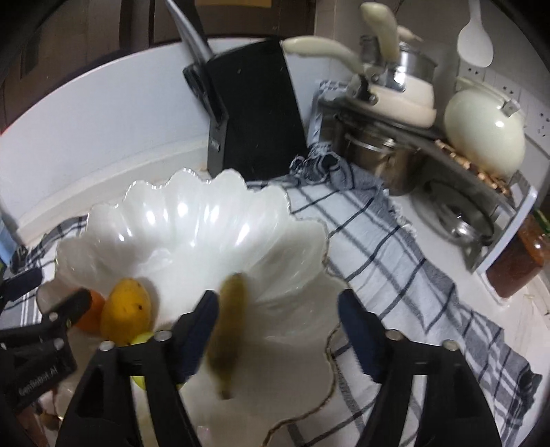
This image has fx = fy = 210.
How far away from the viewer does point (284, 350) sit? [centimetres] 14.1 cm
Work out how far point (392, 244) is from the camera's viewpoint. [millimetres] 242 mm
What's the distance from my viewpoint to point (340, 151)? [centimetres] 34.7 cm
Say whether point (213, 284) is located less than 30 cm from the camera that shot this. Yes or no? Yes
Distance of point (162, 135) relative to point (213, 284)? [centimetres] 29.0 cm
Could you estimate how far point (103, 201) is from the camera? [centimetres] 29.8 cm
